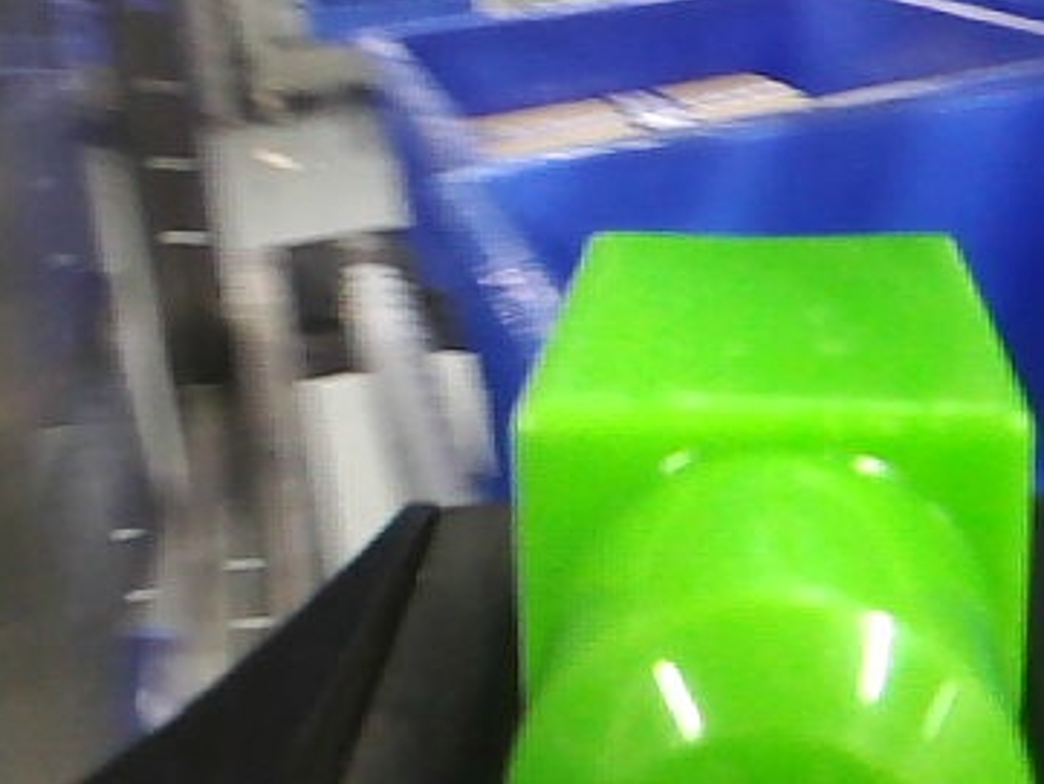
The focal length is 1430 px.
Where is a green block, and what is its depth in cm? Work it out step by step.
Pixel: (773, 438)
Opposite edges: (522, 590), (1025, 590)
Apparent size = 1025 - 522 = 503 px
Real size ≈ 3.2 cm
Depth = focal length · real size / apparent size = 1430 · 3.2 / 503 = 9.1 cm
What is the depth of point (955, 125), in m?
0.661
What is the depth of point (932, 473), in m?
0.092
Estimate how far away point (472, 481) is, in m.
0.740
